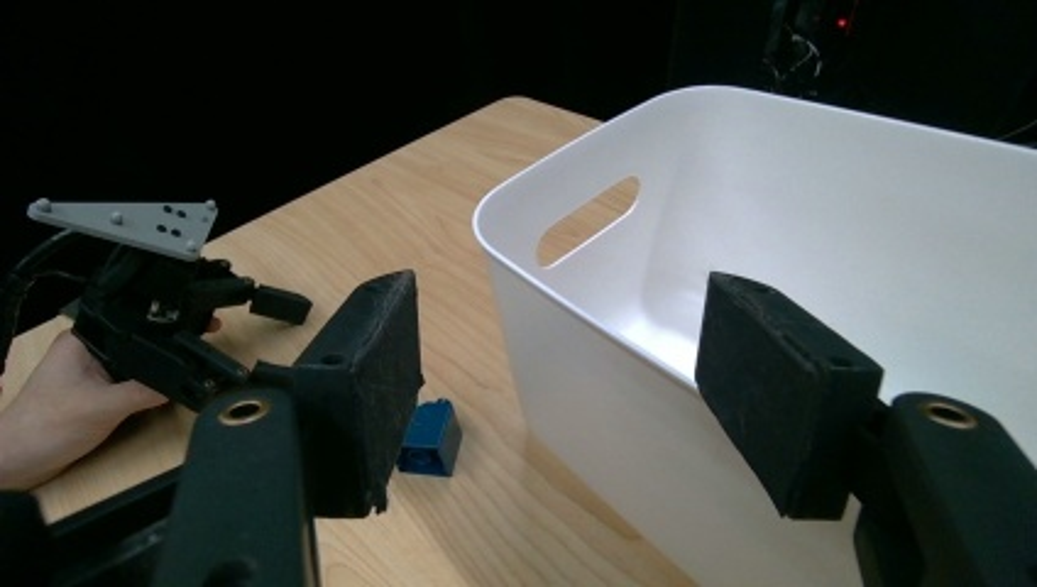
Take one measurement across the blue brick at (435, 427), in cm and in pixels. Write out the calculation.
Real size ≈ 4.4 cm
Edge pixels: (423, 472), (444, 399)
Size in the image = √((444 − 423)² + (472 − 399)²) = 76 px
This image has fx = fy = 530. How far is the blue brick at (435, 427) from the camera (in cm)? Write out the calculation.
Distance from the camera = focal length × real size / size in the image = 530 × 4.4 / 76 = 30.7 cm
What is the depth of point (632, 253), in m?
0.334
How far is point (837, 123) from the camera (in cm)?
25.3
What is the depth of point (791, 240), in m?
0.302
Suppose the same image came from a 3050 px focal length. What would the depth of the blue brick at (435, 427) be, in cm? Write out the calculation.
Distance from the camera = focal length × real size / size in the image = 3050 × 4.4 / 76 = 176.6 cm
